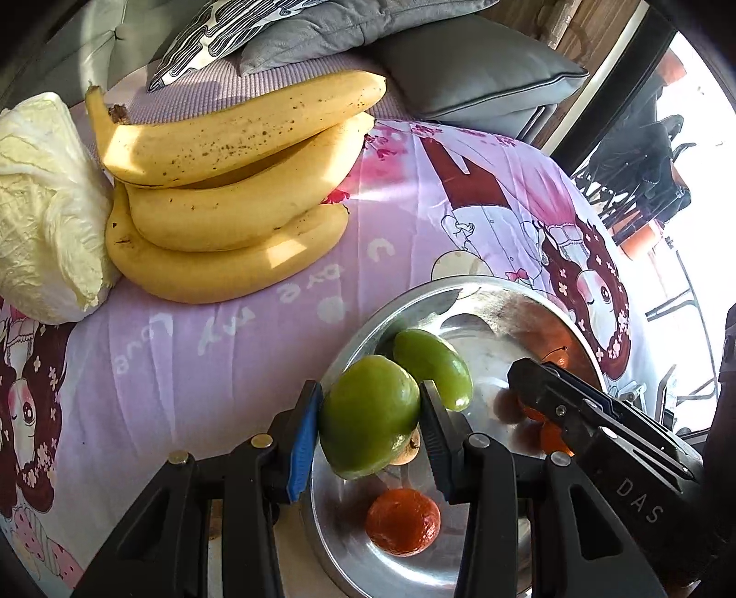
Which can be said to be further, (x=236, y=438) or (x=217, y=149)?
(x=236, y=438)

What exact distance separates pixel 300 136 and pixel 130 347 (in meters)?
0.172

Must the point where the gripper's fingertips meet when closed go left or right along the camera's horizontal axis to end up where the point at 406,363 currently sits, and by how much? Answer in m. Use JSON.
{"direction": "right", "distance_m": 0.022}

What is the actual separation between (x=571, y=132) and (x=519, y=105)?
48.1 cm

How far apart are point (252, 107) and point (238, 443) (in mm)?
184

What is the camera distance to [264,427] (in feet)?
0.477

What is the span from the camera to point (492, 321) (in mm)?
190

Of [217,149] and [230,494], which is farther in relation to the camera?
[217,149]

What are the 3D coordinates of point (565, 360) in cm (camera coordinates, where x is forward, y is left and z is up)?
(18.4, -15.9, -3.5)

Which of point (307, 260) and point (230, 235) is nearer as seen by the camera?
point (230, 235)

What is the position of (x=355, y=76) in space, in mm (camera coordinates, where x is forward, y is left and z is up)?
(125, 7, 145)

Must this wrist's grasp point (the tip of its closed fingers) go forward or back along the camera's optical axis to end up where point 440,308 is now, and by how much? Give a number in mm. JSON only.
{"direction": "forward", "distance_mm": 40}

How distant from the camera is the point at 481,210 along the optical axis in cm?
24.4

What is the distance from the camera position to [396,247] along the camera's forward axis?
0.207 meters

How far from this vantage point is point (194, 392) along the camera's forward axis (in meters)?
0.143

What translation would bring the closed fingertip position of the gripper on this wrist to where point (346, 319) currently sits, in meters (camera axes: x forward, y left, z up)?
(0.047, 0.013, 0.033)

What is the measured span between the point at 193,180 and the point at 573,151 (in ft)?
3.058

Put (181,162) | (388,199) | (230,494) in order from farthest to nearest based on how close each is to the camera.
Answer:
(388,199)
(181,162)
(230,494)

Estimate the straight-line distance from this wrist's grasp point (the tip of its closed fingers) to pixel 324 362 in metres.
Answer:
0.044

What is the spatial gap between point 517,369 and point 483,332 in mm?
63

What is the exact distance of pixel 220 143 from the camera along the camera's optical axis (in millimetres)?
107

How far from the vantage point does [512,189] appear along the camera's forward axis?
27.0cm

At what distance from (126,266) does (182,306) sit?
4.9 centimetres

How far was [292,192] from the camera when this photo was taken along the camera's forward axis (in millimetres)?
143

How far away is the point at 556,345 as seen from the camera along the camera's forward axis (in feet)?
0.606

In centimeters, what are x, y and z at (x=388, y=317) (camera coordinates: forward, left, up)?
(15.1, -1.1, -0.1)

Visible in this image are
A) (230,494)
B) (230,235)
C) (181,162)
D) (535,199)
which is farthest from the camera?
(535,199)
